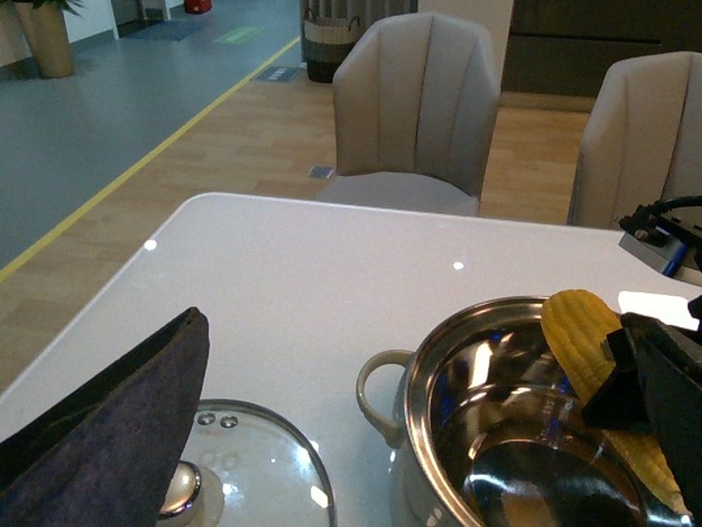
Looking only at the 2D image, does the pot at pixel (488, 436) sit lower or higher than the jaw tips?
lower
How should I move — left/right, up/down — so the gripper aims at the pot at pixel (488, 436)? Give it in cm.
8.6 cm to the right / 30.0 cm down
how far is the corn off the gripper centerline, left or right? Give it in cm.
11.5 cm to the right
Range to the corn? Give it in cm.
31.3 cm
